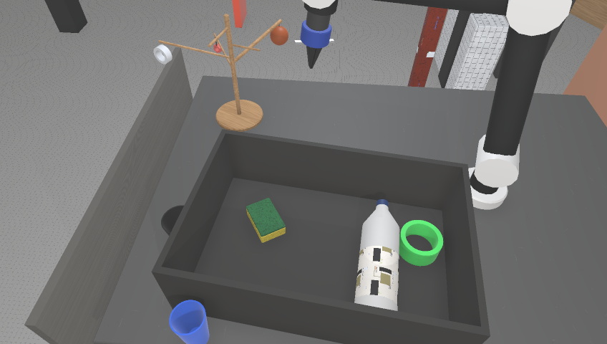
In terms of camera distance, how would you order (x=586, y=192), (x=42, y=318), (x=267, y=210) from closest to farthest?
(x=42, y=318), (x=267, y=210), (x=586, y=192)

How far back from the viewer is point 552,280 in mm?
900

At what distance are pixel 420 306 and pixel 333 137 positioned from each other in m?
0.57

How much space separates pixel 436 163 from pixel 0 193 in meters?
2.28

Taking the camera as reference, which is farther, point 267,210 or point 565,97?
point 565,97

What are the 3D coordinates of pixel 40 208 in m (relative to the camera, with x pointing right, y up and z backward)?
(-1.374, -0.192, -2.027)

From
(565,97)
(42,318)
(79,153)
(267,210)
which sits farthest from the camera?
(79,153)

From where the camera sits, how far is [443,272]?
905 millimetres

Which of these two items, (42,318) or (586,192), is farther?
(586,192)

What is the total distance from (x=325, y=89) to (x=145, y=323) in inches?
36.40

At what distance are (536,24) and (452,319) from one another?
59.2cm

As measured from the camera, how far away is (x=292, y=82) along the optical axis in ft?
4.61

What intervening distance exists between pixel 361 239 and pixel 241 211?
322mm

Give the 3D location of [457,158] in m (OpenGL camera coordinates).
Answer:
(0.460, 0.042, -1.162)

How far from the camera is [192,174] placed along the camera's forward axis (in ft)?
3.61

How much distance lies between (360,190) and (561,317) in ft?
1.71

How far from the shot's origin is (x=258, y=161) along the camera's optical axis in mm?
1021

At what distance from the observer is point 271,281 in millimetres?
883

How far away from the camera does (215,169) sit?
93.6 centimetres

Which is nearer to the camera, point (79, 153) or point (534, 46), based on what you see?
point (534, 46)

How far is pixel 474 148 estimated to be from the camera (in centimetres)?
119.1

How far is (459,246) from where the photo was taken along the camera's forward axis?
2.747ft

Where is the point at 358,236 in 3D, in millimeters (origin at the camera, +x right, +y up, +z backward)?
(138, -161, -967)
